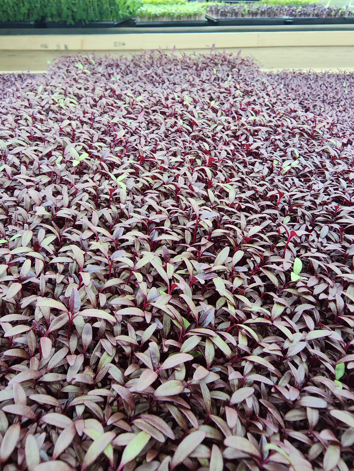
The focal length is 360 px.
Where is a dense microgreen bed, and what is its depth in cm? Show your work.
Pixel: (172, 12)
Endpoints: (136, 13), (205, 11)
Span in the image = sqrt((205 - 136)**2 + (13 - 11)**2) = 69 px
Actual span ~ 24.2 cm
Depth = focal length * actual span / span in the image = 360 * 24.2 / 69 = 126.3 cm
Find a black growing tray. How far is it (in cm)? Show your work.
Pixel: (91, 24)
Endpoints: (44, 25), (133, 22)
Span in the image = sqrt((133 - 44)**2 + (25 - 22)**2) = 89 px
Actual span ~ 29.9 cm
Depth = focal length * actual span / span in the image = 360 * 29.9 / 89 = 120.9 cm
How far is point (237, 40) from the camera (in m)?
1.236
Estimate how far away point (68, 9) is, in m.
1.158
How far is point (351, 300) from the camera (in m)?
0.465
